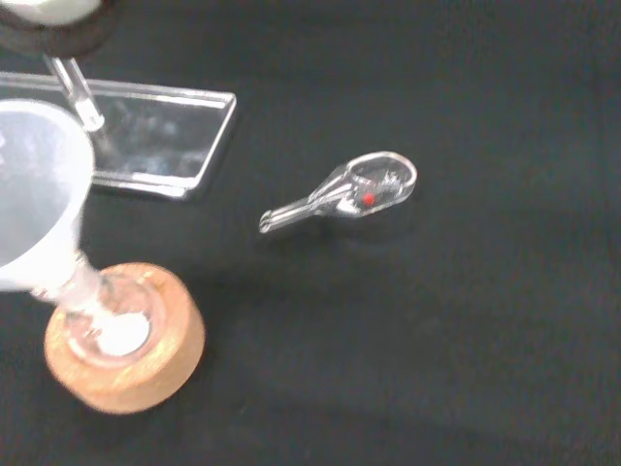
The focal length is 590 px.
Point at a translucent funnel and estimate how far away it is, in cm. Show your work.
Location: (46, 148)
Endpoints: (47, 103), (47, 287)
Size in pixels = 287 − 103 = 184 px
Actual size ≈ 7.4 cm
Depth = focal length × actual size ÷ size in pixels = 590 × 7.4 ÷ 184 = 23.7 cm
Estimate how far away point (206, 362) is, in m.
0.333
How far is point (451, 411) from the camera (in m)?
0.305
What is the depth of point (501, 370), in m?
0.315
